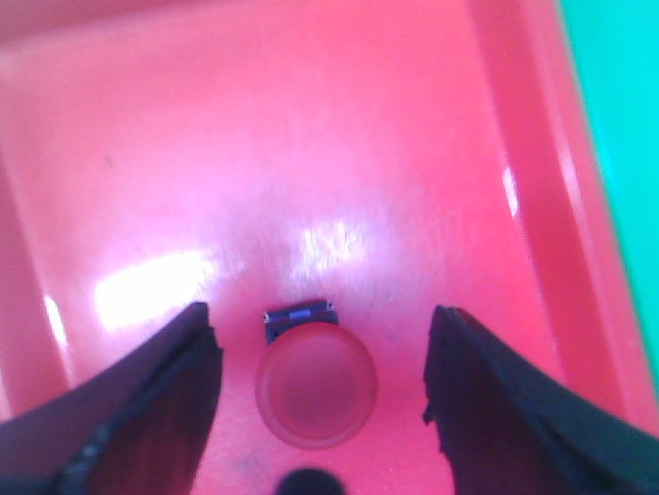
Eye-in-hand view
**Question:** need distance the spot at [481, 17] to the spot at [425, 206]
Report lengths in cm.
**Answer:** The spot at [425, 206] lies at a distance from the spot at [481, 17] of about 9.0cm.

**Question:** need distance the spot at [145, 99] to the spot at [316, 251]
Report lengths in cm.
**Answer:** The spot at [316, 251] lies at a distance from the spot at [145, 99] of about 10.1cm.

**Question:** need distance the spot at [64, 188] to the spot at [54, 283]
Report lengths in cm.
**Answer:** The spot at [54, 283] lies at a distance from the spot at [64, 188] of about 4.0cm.

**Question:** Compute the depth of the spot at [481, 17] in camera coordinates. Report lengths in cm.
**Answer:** The z-distance from the camera to the spot at [481, 17] is 23.1cm.

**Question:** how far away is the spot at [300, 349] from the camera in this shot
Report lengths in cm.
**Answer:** The spot at [300, 349] is at a depth of 15.8cm.

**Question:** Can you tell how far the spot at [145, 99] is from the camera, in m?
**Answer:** The distance from the camera to the spot at [145, 99] is 0.224m.

